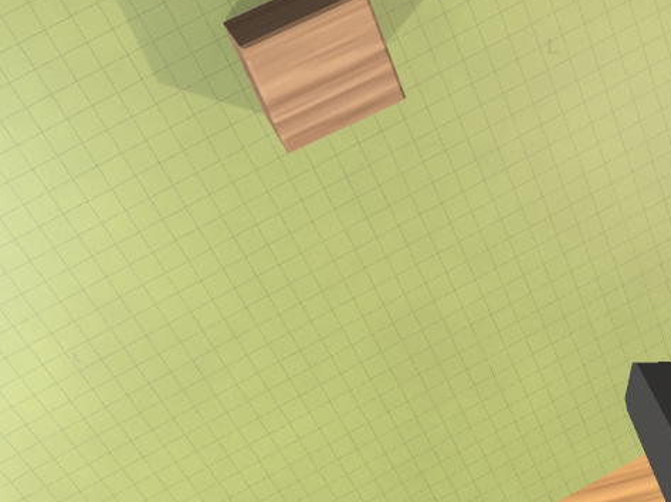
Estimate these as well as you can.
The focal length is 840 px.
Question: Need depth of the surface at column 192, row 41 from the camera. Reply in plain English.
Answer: Looks like 24.8 centimeters.

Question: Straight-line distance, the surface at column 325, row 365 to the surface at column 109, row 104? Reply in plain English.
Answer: Around 12.0 centimeters, point to point.

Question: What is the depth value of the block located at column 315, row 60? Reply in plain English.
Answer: About 21.5 centimeters from the camera.

